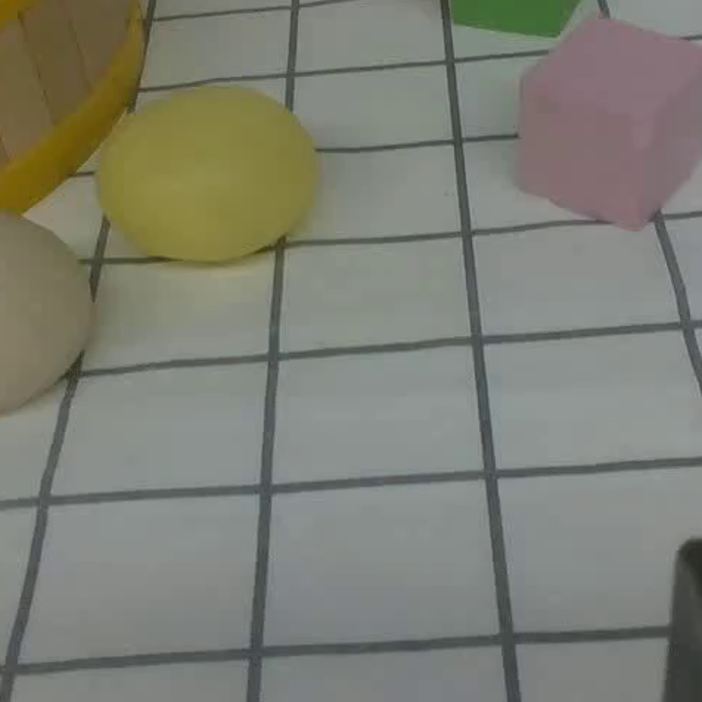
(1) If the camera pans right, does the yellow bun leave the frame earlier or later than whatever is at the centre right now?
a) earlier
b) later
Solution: a) earlier
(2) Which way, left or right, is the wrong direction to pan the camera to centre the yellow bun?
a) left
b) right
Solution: b) right
